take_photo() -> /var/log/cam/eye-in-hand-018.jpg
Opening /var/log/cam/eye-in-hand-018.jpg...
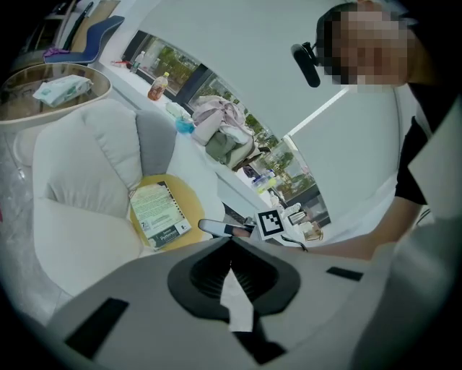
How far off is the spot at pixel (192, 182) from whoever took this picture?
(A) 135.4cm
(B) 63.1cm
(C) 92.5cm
B
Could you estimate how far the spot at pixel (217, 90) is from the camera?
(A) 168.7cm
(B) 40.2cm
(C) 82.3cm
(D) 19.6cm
C
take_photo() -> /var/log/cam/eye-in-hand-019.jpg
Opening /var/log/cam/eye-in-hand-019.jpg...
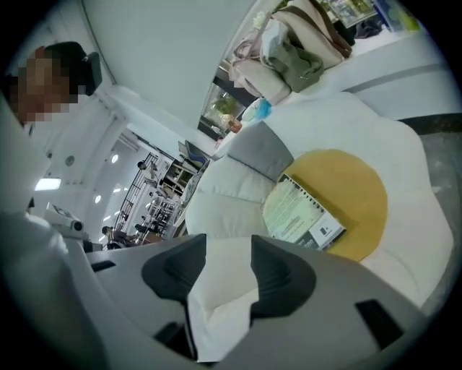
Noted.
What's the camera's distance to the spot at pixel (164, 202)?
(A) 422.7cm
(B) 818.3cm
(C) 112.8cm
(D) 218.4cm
A
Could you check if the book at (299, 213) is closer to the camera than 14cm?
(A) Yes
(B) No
B
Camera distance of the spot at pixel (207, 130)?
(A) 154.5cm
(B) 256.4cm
A
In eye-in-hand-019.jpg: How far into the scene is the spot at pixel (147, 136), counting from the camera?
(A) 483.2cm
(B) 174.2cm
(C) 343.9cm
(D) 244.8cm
D
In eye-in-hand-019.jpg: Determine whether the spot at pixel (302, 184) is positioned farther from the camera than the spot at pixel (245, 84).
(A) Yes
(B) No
B
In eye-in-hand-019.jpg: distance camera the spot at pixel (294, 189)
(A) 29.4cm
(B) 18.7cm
A
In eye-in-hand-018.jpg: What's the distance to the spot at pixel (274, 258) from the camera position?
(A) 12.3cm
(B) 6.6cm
B
